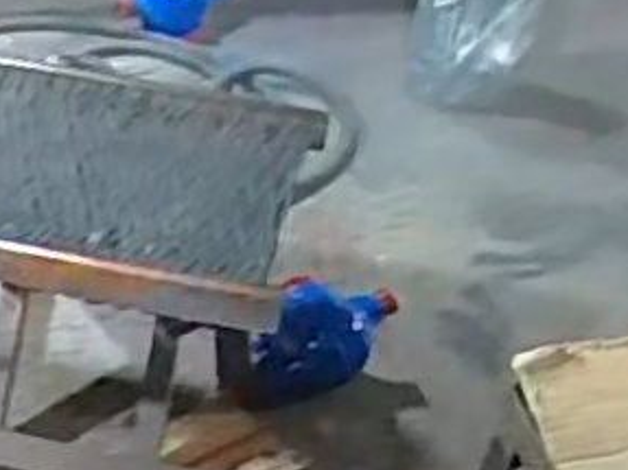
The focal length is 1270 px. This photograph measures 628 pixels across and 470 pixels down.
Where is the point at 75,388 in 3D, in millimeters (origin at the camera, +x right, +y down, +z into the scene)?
(-209, 135, 1106)

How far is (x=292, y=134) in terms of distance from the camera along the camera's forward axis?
1.063 meters

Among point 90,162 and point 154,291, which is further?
point 90,162

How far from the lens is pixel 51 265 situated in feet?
2.929

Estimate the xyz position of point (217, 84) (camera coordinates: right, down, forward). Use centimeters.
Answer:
(-11.3, -17.7, 150.7)

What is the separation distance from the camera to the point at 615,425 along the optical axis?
96.5 centimetres

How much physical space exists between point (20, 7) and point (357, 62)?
1.411 ft

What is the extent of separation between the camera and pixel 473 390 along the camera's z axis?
1207 millimetres

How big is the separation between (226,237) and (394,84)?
622 mm

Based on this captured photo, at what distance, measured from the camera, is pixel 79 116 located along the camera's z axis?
1.043 m

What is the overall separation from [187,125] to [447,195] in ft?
1.375

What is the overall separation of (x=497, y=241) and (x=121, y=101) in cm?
45.9

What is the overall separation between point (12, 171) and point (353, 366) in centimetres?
35.6

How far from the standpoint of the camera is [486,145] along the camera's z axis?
5.356 feet

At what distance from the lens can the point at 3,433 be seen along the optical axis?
102.1 cm

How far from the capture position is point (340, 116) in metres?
1.498

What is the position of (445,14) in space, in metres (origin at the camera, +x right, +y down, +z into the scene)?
(0.141, -0.244, 1.474)

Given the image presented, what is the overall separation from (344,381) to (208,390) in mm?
123

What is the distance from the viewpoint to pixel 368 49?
1.571m
